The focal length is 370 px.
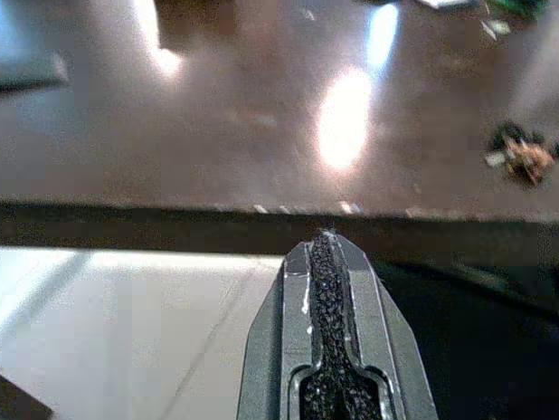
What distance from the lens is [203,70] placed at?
363 mm

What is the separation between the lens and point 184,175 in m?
0.251

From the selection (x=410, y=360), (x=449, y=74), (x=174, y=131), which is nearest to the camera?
(x=410, y=360)

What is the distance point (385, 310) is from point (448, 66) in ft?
1.260

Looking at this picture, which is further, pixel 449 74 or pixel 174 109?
pixel 449 74

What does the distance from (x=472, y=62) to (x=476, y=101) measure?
0.314 ft

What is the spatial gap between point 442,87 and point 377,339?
0.342m

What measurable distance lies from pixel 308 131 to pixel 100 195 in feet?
0.512

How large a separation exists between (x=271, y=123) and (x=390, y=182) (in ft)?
0.350

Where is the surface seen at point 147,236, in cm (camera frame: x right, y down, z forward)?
(-8.9, 1.8, 25.0)

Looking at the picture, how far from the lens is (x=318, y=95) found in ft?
1.092

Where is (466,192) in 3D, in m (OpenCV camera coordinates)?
(0.124, -0.011, 0.246)

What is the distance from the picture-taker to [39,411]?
0.791m

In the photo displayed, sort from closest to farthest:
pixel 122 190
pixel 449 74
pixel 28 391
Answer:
pixel 122 190, pixel 449 74, pixel 28 391

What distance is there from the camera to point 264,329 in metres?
0.078

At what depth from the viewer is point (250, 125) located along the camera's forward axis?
295 millimetres

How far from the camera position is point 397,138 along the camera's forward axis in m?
0.287

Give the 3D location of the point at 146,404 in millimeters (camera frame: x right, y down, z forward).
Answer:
(-298, 434, 827)

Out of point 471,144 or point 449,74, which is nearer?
point 471,144

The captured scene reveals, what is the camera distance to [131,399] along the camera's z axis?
32.75 inches

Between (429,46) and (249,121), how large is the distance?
0.259 meters

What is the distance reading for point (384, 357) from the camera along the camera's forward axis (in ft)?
0.222

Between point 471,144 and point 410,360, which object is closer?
point 410,360
